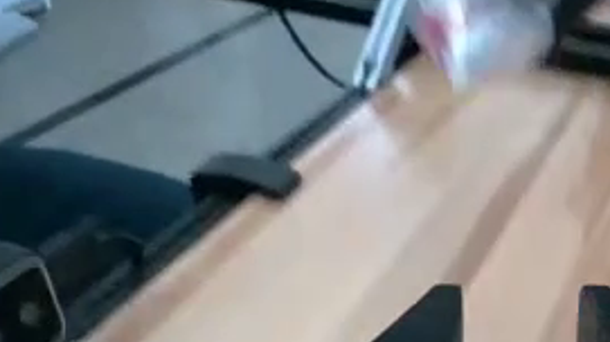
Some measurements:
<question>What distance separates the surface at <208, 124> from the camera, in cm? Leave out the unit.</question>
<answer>218.3</answer>
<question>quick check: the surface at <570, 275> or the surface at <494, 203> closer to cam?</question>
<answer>surface at <570, 275></answer>
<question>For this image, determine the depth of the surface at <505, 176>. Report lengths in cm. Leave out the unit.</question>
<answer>44.3</answer>
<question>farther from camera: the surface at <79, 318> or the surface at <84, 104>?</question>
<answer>surface at <84, 104></answer>
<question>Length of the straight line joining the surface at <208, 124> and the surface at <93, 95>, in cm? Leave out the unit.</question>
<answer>40.5</answer>
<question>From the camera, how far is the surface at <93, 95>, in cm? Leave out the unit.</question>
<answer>236.1</answer>
